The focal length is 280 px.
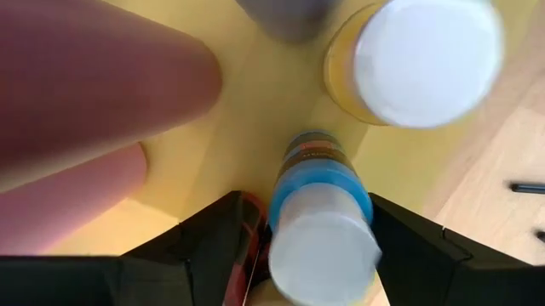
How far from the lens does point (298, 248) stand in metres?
0.06

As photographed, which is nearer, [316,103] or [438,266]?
[438,266]

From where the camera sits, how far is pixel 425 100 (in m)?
0.05

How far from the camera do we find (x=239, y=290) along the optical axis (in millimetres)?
106

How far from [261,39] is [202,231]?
0.370ft

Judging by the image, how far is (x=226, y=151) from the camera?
166 millimetres

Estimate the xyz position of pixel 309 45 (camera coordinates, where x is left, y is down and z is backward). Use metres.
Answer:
(-0.018, -0.058, -0.146)

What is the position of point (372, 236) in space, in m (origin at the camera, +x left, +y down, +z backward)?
(-0.022, 0.019, -0.063)

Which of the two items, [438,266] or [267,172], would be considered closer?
[438,266]

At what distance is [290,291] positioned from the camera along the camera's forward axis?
67 millimetres

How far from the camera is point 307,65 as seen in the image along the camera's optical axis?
148mm

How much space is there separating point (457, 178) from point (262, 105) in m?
0.12

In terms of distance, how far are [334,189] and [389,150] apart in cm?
9.3

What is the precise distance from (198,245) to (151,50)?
63 millimetres

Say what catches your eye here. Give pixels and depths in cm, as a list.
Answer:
- blue bottle (319, 212): 6.3 cm

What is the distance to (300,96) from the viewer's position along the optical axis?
15.3 centimetres

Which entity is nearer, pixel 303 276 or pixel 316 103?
pixel 303 276

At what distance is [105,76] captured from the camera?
0.07m
